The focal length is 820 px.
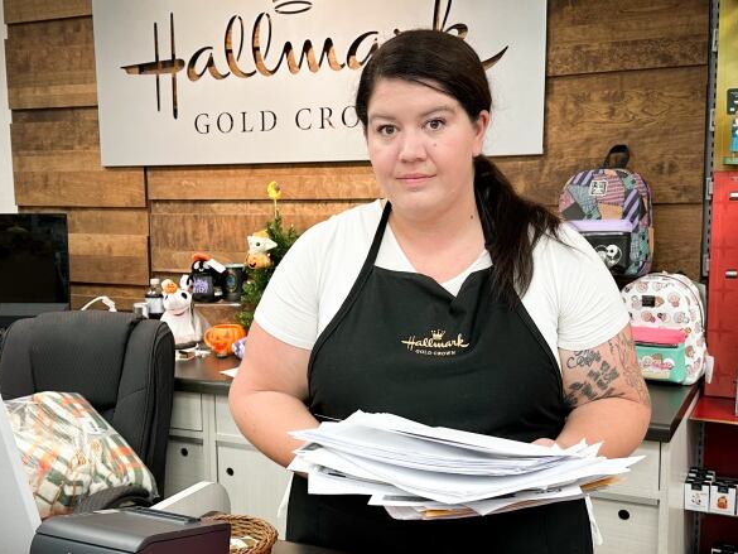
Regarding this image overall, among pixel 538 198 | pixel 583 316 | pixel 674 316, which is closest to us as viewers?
pixel 583 316

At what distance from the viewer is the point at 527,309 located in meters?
1.29

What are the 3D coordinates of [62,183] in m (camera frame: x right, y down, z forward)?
(-1.35, -0.41, 3.60)

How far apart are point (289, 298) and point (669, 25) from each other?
1.78 meters

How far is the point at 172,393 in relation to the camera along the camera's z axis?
2.36 meters

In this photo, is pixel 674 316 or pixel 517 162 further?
pixel 517 162

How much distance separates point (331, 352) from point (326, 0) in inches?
80.0

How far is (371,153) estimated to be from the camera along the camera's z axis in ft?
4.30

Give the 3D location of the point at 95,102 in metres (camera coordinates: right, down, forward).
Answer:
(-1.17, -0.74, 3.49)

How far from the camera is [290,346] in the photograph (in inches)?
54.3

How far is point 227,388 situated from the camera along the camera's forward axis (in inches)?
96.3

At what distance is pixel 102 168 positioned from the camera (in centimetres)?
350

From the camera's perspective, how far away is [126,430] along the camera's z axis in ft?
7.36

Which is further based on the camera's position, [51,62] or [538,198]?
[51,62]

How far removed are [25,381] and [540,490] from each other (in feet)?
5.92

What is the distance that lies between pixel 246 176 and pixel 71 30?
1055 mm

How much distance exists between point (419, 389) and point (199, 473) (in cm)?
153

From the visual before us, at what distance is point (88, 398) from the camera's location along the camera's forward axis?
2.27 metres

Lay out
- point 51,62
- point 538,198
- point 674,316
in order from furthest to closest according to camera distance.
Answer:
point 51,62
point 538,198
point 674,316

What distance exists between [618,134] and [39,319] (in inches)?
73.6

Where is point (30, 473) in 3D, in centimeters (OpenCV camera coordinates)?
(-68, 40, 164)

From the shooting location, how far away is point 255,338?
4.57 feet

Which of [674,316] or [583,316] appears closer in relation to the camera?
[583,316]
